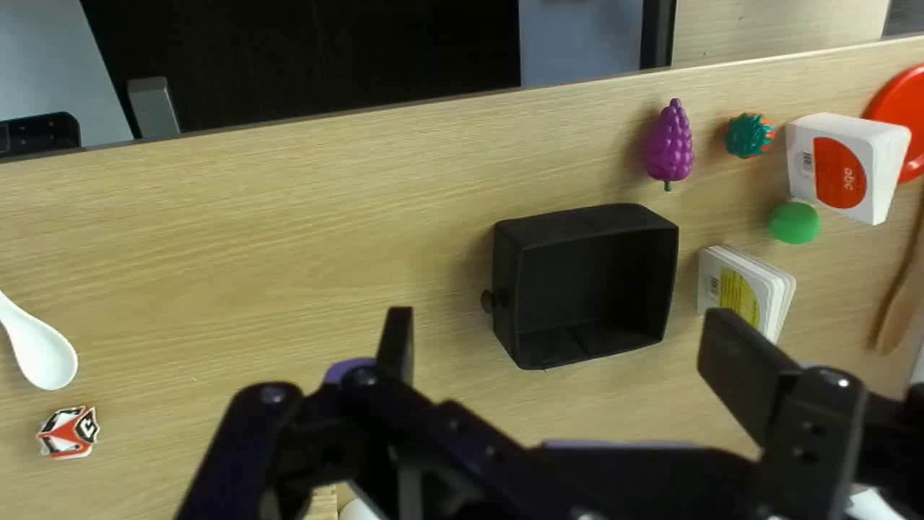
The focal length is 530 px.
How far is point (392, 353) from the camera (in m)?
0.128
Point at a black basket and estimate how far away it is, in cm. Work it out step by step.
Pixel: (585, 226)
Edge pixels: (482, 302), (676, 269)
Apparent size = sqrt((676 - 482)^2 + (302 - 269)^2) = 197 px
True size ≈ 19.9 cm
Distance from the camera = focal length * true size / apparent size = 530 * 19.9 / 197 = 53.5 cm
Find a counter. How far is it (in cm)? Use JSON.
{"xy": [253, 238], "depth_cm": 47.3}
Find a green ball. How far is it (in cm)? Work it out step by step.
Pixel: (793, 222)
Edge pixels: (793, 201), (793, 244)
Apparent size = 244 - 201 = 43 px
True size ≈ 4.8 cm
Distance from the camera = focal length * true size / apparent size = 530 * 4.8 / 43 = 59.2 cm
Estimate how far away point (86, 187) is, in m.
0.422
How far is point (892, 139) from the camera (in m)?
0.484
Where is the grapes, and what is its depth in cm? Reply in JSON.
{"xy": [670, 149], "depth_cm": 50.2}
